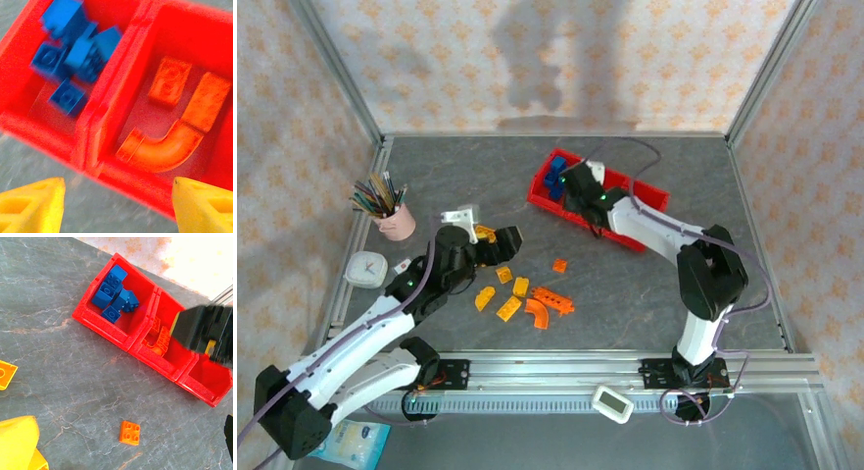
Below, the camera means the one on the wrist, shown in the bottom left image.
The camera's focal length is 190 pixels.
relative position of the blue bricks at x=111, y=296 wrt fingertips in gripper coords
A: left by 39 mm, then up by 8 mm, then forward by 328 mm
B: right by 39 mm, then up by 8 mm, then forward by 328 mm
A
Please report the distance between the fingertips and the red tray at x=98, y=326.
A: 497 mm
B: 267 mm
B
